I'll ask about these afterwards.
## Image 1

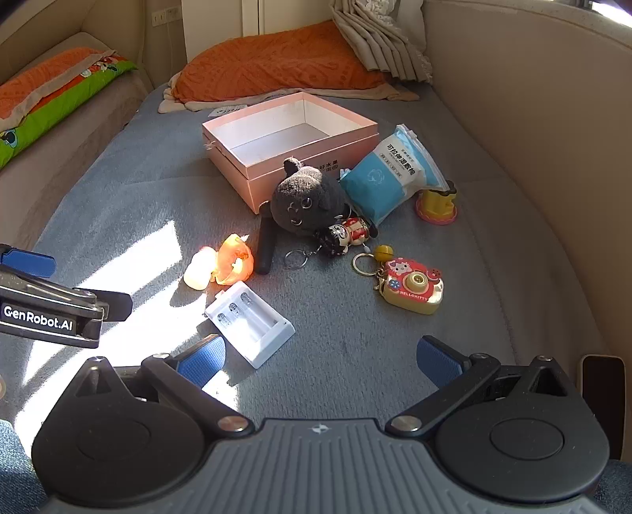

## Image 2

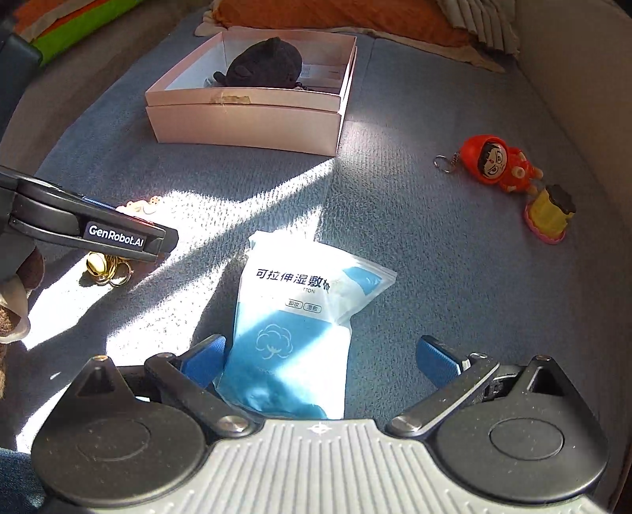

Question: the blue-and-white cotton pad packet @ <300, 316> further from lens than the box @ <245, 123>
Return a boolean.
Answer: false

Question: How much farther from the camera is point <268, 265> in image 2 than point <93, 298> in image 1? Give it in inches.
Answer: 2.0 inches

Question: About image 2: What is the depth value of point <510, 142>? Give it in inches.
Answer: 12.2 inches

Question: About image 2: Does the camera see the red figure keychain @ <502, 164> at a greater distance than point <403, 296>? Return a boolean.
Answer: true

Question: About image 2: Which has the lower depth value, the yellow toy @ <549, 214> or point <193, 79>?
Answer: the yellow toy @ <549, 214>

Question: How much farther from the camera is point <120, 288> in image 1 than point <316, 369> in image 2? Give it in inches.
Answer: 4.7 inches

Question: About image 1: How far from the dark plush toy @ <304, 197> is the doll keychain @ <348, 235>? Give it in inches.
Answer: 2.2 inches

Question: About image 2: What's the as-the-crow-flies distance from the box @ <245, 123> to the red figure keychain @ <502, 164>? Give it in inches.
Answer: 9.7 inches

